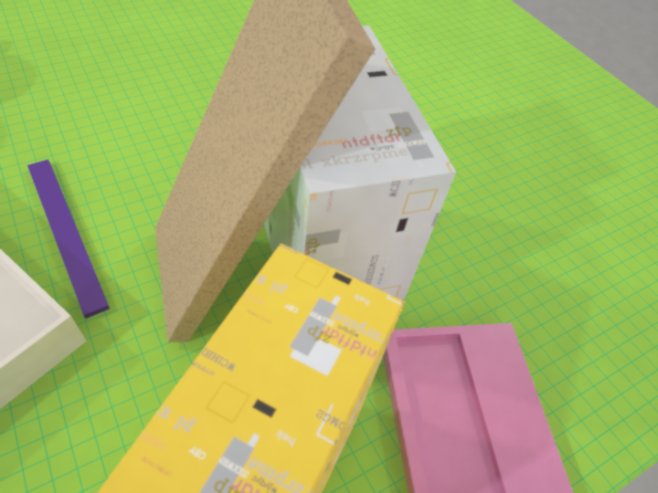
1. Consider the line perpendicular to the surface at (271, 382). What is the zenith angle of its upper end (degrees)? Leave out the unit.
0
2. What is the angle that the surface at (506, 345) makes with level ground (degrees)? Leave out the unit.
0
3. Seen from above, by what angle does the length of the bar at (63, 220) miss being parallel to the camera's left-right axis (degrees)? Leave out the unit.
59
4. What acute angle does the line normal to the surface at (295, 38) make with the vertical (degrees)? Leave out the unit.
65
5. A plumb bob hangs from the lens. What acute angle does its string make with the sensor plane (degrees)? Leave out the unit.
53
